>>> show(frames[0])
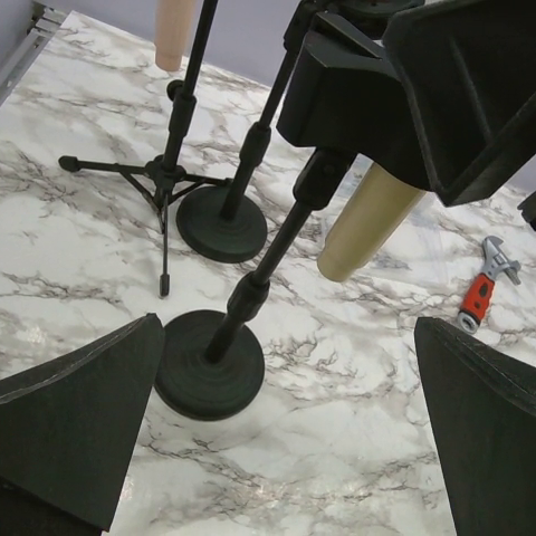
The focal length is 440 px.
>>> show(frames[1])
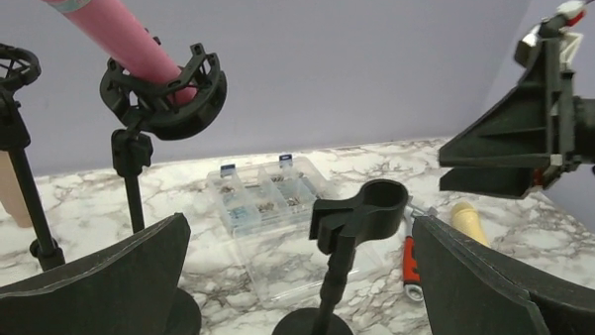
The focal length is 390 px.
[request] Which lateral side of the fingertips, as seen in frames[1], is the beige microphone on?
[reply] Left.
